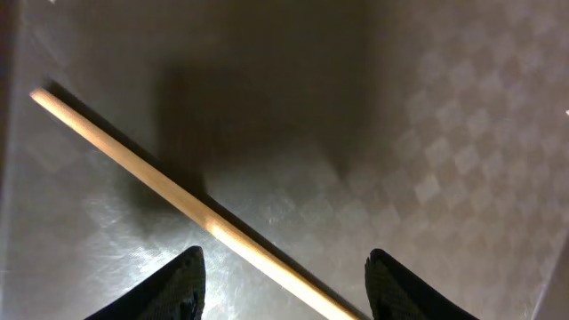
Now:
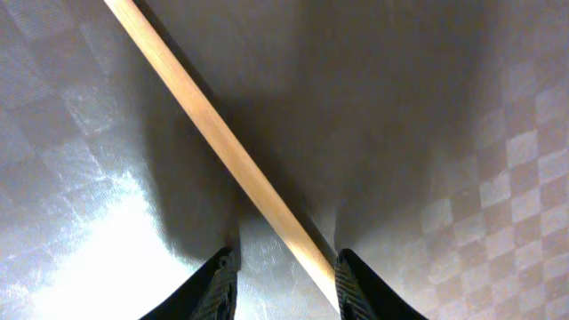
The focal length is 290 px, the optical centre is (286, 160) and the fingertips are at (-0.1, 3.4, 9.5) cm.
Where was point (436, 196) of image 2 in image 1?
[381, 204]
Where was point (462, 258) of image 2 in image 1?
[417, 246]
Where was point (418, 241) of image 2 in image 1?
[378, 243]
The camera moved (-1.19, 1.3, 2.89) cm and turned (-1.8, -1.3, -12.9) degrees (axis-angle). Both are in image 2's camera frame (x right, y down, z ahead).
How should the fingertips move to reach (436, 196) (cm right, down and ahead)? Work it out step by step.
Same point in image 1: (381, 204)
Lens distortion: small
With the camera's turn undone = (381, 204) rotated by (1.8, 1.3, 12.9) degrees = (376, 216)
Disparity in x = 376 - 436 = -60 px
Pixels from centre = 376 - 286 = 90 px
Depth = (focal length × move right - pixels from centre × move ahead) / disparity = (290 × (-1.19) - 90 × 2.89) / (-60) = (-345.1 - 260.1) / (-60) = -605.2 / (-60) = 10.1 cm
Right of the camera = (x - centre x) × depth / focal length = (436 - 286) × 10.1 / 290 = 5.2 cm
Down from the camera = (y - centre y) × depth / focal length = (196 - 160) × 10.1 / 290 = 1.3 cm
Offset = (right, down, depth) - fingertips = (5.2, 1.3, 10.1) - (-0.1, 3.4, 9.5) = (5.3, -2.1, 0.6) cm
Is that point where the fingertips would close? no
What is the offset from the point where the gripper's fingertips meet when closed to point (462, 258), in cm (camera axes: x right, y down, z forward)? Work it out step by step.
Same point in image 1: (417, 246)
Lens distortion: small
With the camera's turn undone = (417, 246) rotated by (1.8, 1.3, 12.9) degrees = (402, 265)
Disparity in x = 402 - 462 = -60 px
Pixels from centre = 402 - 286 = 116 px
Depth = (focal length × move right - pixels from centre × move ahead) / disparity = (290 × (-1.19) - 116 × 2.89) / (-60) = (-345.1 - 335.24) / (-60) = -680.34 / (-60) = 11.3 cm
Right of the camera ≈ 7.0 cm
Down from the camera ≈ 3.9 cm
Offset = (right, down, depth) - fingertips = (7.0, 3.9, 11.3) - (-0.1, 3.4, 9.5) = (7.1, 0.5, 1.8) cm
Is that point where the fingertips would close? no
